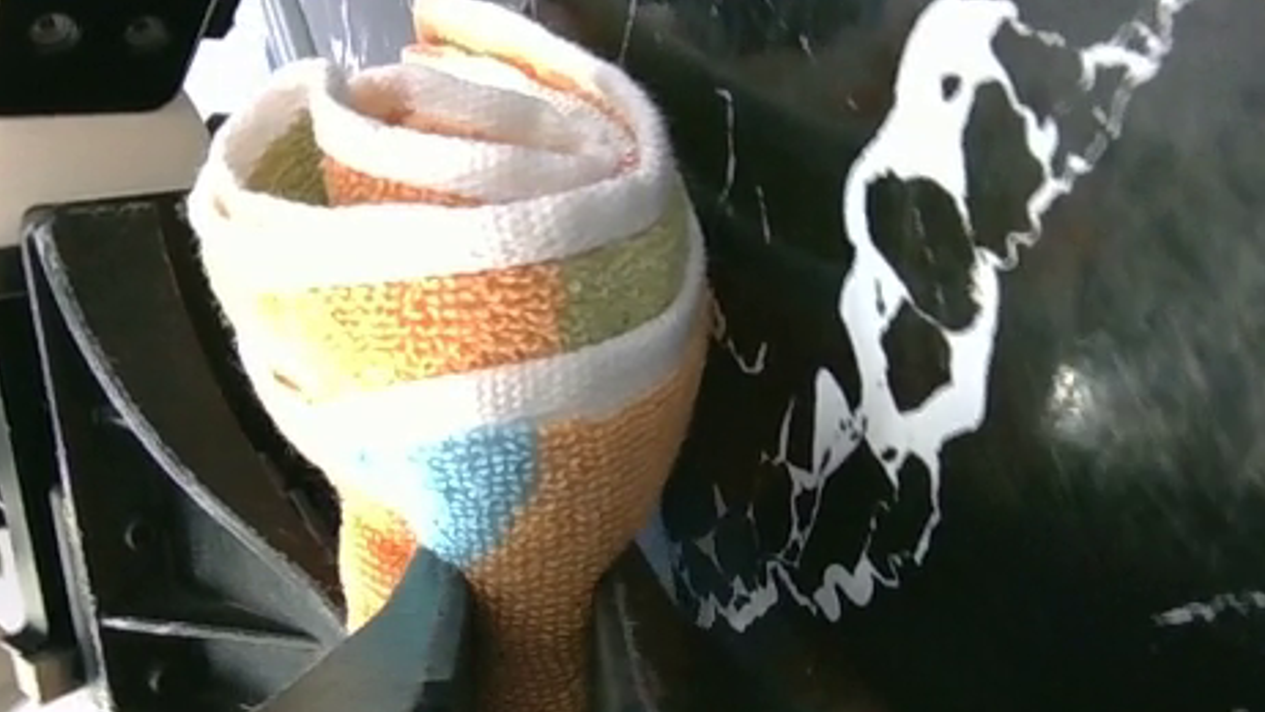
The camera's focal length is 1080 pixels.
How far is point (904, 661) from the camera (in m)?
0.107
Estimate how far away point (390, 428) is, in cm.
11.3
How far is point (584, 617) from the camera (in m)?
0.125
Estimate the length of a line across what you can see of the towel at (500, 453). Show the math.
Real span ≈ 4.5 cm
Endpoints: (343, 519), (699, 371)
Span in pixels = sqrt((699 - 343)^2 + (519 - 371)^2) = 386 px
